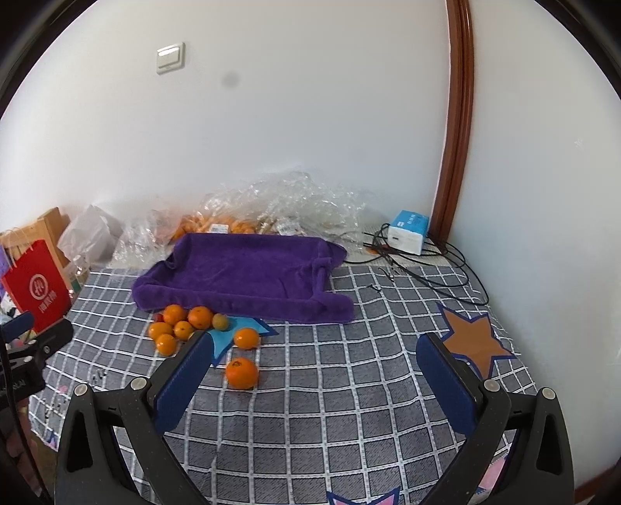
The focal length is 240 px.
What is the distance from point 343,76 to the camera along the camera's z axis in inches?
18.31

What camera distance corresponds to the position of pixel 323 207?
1.916ft

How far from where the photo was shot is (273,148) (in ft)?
1.855

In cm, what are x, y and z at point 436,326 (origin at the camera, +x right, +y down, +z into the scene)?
(20.5, 10.5, 36.2)

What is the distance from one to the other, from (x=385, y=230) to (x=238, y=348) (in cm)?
50.6

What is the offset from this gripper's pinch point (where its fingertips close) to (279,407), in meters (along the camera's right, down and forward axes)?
(-0.044, 0.135, 0.120)

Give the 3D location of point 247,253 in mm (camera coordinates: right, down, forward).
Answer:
(-151, -24, 520)

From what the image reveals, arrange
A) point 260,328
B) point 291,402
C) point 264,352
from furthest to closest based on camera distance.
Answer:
point 260,328 > point 264,352 > point 291,402

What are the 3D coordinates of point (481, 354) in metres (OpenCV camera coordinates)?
(0.272, 0.147, 0.302)

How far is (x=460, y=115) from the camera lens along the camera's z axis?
478 mm

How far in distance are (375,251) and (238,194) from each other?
374mm

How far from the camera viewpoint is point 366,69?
45.3 centimetres

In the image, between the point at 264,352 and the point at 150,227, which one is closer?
the point at 264,352

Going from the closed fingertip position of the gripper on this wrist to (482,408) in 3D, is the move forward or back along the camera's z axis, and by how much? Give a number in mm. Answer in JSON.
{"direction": "back", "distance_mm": 75}

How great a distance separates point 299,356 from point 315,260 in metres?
0.183

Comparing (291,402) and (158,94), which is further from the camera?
(158,94)

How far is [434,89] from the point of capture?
1.556ft

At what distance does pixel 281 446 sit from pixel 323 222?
0.498 metres

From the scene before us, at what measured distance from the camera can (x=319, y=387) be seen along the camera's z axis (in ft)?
0.916

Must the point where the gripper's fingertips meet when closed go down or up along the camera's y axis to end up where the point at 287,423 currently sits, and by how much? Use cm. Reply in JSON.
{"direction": "down", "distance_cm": 14.8}

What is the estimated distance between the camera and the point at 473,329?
1.148ft

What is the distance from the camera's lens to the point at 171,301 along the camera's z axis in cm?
36.6

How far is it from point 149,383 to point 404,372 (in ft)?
0.999

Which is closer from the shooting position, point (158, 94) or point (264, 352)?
point (264, 352)

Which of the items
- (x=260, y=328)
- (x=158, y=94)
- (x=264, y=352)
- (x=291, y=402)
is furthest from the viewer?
(x=158, y=94)

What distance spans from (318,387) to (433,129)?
0.690 m

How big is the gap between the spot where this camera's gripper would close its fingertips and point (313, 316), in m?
0.242
